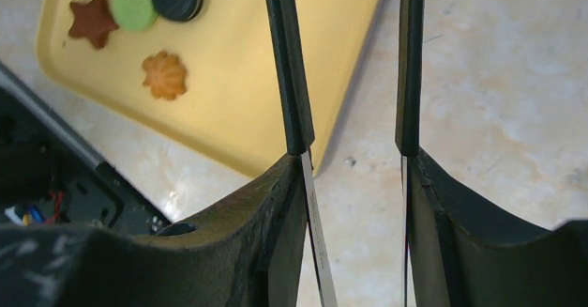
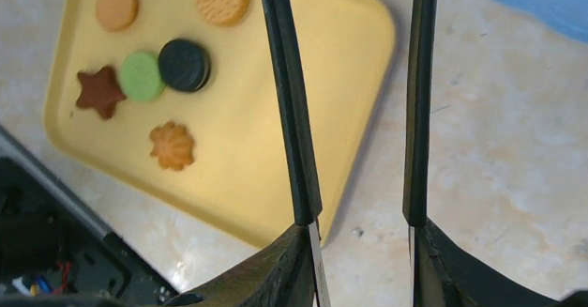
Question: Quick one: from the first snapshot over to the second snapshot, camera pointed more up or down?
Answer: up

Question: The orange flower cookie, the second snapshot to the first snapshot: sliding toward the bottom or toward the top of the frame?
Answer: toward the top

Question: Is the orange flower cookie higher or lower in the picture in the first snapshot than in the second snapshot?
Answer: higher

